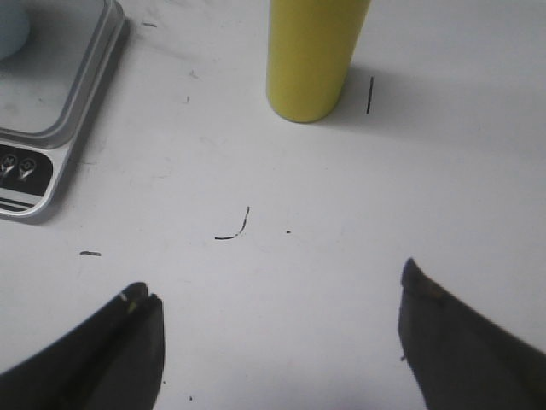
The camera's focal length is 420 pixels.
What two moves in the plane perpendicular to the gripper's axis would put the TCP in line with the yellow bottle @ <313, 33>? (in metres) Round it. It's 0.02 metres right and 0.07 metres up.
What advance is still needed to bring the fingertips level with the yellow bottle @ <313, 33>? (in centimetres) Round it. 18 centimetres in the pointing direction.
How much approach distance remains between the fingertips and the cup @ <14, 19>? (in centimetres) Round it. Roughly 23 centimetres ahead of the tips.
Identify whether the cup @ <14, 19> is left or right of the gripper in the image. From what I can see, left.
